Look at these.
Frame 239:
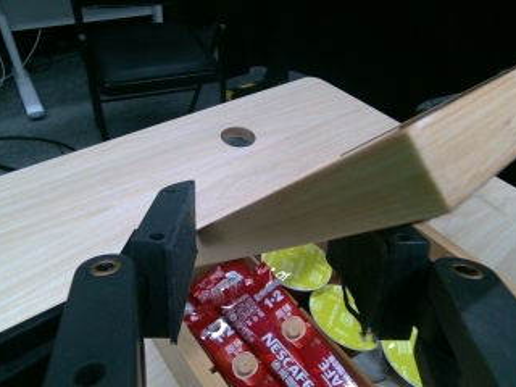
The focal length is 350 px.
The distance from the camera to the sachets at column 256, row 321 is 22 cm.
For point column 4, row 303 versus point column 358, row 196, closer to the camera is point column 358, row 196.
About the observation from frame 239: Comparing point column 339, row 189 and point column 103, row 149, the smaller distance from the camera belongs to point column 339, row 189.
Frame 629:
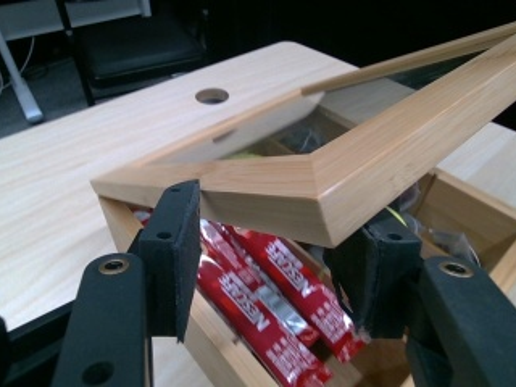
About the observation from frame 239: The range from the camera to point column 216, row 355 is 21 cm.
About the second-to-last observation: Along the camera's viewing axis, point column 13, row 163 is 131 cm out.
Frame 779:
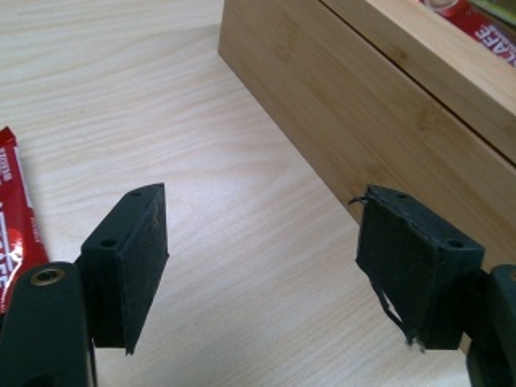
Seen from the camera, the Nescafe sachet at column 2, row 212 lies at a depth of 14 cm.
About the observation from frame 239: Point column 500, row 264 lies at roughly 39 cm from the camera.
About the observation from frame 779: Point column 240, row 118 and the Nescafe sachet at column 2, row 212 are 13 cm apart.
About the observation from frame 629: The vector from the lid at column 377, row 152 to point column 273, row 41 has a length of 169 cm.
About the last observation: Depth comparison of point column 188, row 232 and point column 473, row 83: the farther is point column 188, row 232.
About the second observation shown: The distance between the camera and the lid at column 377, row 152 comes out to 8 cm.
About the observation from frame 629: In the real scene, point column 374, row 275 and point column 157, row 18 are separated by 153 cm, point to point.
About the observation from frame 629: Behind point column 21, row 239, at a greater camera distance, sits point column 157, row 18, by 105 cm.
